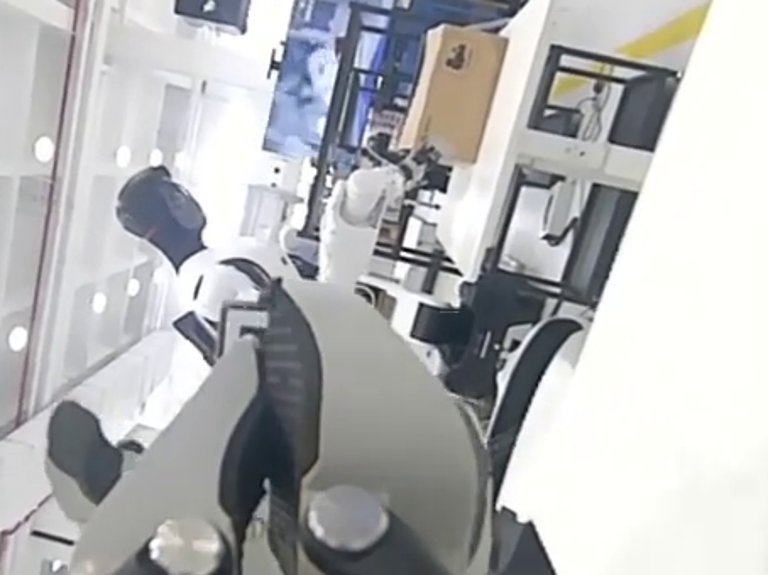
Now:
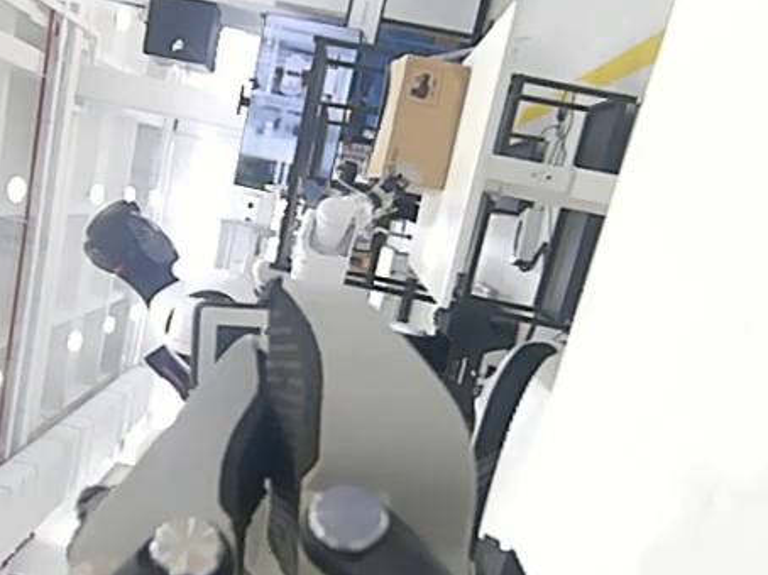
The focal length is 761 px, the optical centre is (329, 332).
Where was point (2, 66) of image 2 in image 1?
[31, 23]
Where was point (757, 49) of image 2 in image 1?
out of view
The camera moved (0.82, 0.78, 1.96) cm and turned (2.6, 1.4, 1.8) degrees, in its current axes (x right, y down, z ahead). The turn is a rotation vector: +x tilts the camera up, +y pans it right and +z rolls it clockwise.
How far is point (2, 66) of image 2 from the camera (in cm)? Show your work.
Match in image 1: (31, 23)
Lens distortion: small
With the camera's turn undone = (31, 23) rotated by (-2.6, -1.4, -1.8) degrees = (6, 69)
Disparity in x = 6 - 2 = 4 px, too small to triangulate
Depth ≈ 440.5 cm
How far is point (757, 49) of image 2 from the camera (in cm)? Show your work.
Match in image 1: out of view, so can't triangulate
Depth ≈ 39.0 cm
